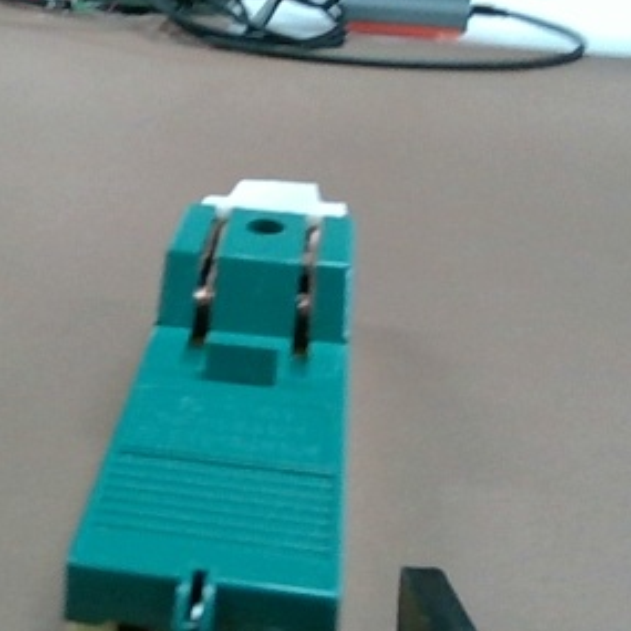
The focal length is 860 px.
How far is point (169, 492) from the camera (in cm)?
14.6
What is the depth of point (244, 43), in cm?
53.8
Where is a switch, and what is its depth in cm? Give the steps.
Position in the image: (215, 466)
Opposite edges: (114, 430), (345, 453)
Size in pixels = √((345 − 114)² + (453 − 430)²) = 232 px
True size ≈ 4.3 cm
Distance from the camera = focal length × true size ÷ size in pixels = 860 × 4.3 ÷ 232 = 15.9 cm
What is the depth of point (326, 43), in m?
0.56
